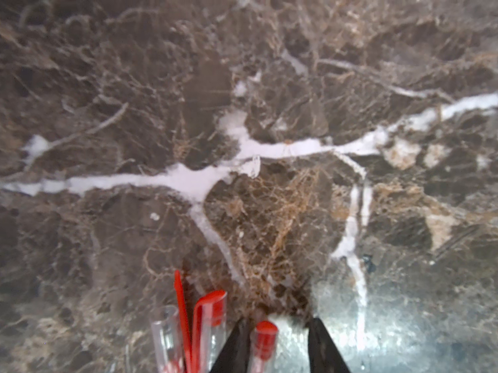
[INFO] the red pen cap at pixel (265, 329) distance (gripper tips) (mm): 6
